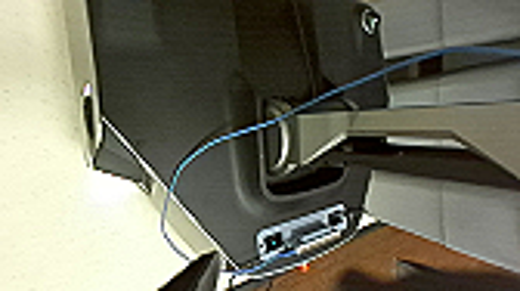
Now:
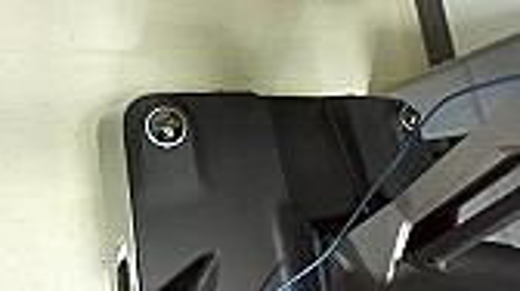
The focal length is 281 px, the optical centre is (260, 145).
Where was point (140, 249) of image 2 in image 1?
[101, 85]
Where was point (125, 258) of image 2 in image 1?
[89, 96]
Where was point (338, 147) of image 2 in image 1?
[298, 39]
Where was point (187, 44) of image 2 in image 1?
out of view
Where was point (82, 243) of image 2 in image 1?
[56, 109]
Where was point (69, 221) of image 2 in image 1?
[42, 87]
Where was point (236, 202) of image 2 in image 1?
[190, 62]
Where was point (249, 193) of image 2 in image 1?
[202, 56]
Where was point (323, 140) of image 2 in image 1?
[283, 31]
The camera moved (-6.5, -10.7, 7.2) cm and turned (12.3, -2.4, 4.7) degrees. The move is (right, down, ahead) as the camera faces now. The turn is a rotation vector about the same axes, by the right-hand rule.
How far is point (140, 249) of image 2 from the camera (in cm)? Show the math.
In image 1: (101, 85)
Lens distortion: small
Corrected for the turn = (101, 85) rotated by (-12.3, 2.4, -4.7) degrees = (117, 159)
Parallax in y = 159 - 249 = -90 px
Pixels from centre = 159 - 145 = 14 px
Depth = (focal length * move down - pixels from centre * move ahead) / parallax = (281 * (-10.7) - 14 * 7.2) / (-90) = (-3006.7 - 100.8) / (-90) = -3107.5 / (-90) = 34.5 cm
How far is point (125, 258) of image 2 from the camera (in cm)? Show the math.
In image 1: (89, 96)
Lens distortion: small
Corrected for the turn = (89, 96) rotated by (-12.3, 2.4, -4.7) degrees = (105, 170)
Parallax in y = 170 - 258 = -88 px
Pixels from centre = 170 - 145 = 25 px
Depth = (focal length * move down - pixels from centre * move ahead) / parallax = (281 * (-10.7) - 25 * 7.2) / (-88) = (-3006.7 - 180) / (-88) = -3186.7 / (-88) = 36.2 cm
